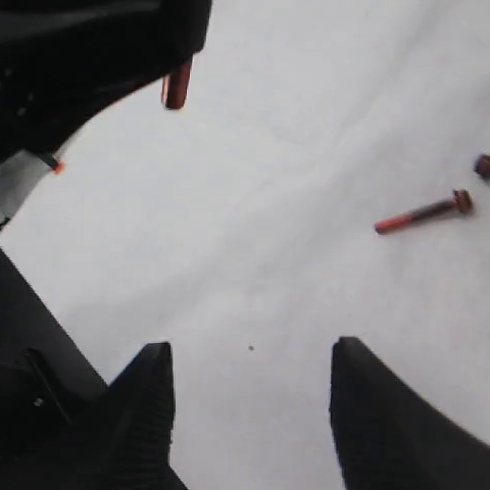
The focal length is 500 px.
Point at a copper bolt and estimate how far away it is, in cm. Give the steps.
Pixel: (460, 203)
Opposite edges: (378, 222), (471, 199)
Size in the image = sqrt((471 - 378)^2 + (222 - 199)^2) = 96 px
Physical size ≈ 7.3 cm
Distance from the camera = focal length * physical size / size in the image = 500 * 7.3 / 96 = 38.0 cm
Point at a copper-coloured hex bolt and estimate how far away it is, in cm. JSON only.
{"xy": [488, 167], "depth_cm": 38.1}
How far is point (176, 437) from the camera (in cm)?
43.9
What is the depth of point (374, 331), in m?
0.39
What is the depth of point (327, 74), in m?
0.53
